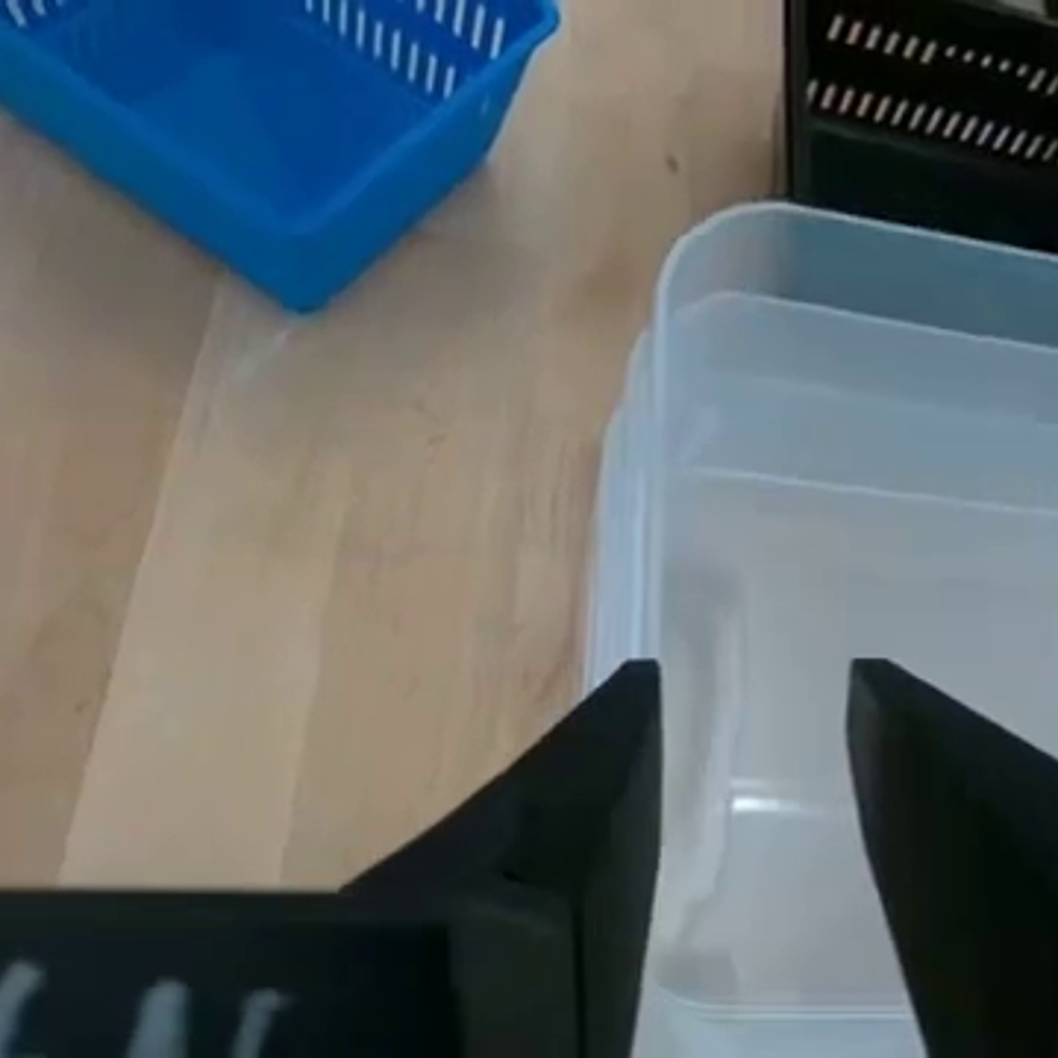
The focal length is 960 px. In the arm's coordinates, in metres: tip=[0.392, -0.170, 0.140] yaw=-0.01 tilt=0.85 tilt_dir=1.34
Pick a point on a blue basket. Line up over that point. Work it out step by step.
Blue basket: pixel (289, 119)
Where the gripper would land: (565, 857)
Offset right in the picture ≈ -0.100 m
Offset up in the picture ≈ 0.216 m
Picture right, in the arm's axes = (cos(yaw), sin(yaw)) = (cos(-0.01), sin(-0.01)) = (1.000, -0.010)
Picture up, in the arm's axes = (-sin(yaw), cos(yaw)) = (0.010, 1.000)
Move = offset right × picture right + offset up × picture up = -0.100 × (1.000, -0.010) + 0.216 × (0.010, 1.000) = (-0.098, 0.217) m
Goal = tip + move = (0.392, -0.170) + (-0.098, 0.217) = (0.294, 0.047) m
Distance to move = √((-0.098)² + 0.217²) = 0.238 m
Already lined up (within 0.02 m)? 0.238 ≥ 0.02, so no
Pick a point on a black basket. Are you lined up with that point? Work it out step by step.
Black basket: pixel (994, 127)
Where the gripper would land: (565, 857)
Offset right in the picture ≈ 0.140 m
Offset up in the picture ≈ 0.257 m
Picture right, in the arm's axes = (cos(yaw), sin(yaw)) = (cos(-0.01), sin(-0.01)) = (1.000, -0.010)
Picture up, in the arm's axes = (-sin(yaw), cos(yaw)) = (0.010, 1.000)
Move = offset right × picture right + offset up × picture up = 0.140 × (1.000, -0.010) + 0.257 × (0.010, 1.000) = (0.143, 0.256) m
Goal = tip + move = (0.392, -0.170) + (0.143, 0.256) = (0.535, 0.086) m
Distance to move = √(0.143² + 0.256²) = 0.293 m
Lined up (within 0.02 m)? 0.293 ≥ 0.02, so no
